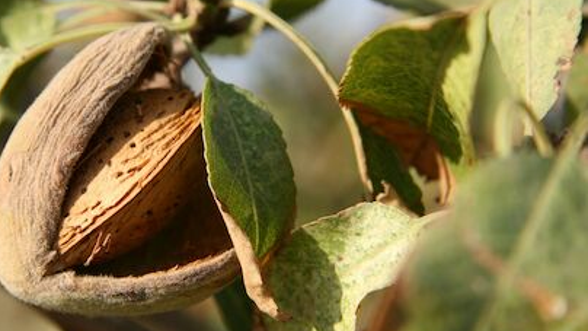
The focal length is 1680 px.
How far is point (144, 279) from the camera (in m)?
0.239
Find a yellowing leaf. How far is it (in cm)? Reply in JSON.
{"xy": [536, 8], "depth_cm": 25.7}
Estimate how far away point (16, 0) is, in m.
0.298
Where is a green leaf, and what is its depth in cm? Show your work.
Pixel: (248, 178)
Opposite edges: (230, 85), (274, 315)
Size in pixels = √((274 − 230)² + (315 − 85)²) = 234 px
Actual size ≈ 3.4 cm
Distance = focal length × actual size ÷ size in pixels = 1680 × 3.4 ÷ 234 = 24.4 cm
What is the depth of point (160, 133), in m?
0.249
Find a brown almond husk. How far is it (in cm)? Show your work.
Pixel: (109, 201)
Opposite edges: (106, 35), (109, 312)
Size in pixels = √((109 − 106)² + (312 − 35)²) = 277 px
Actual size ≈ 4.1 cm
Distance = focal length × actual size ÷ size in pixels = 1680 × 4.1 ÷ 277 = 24.9 cm
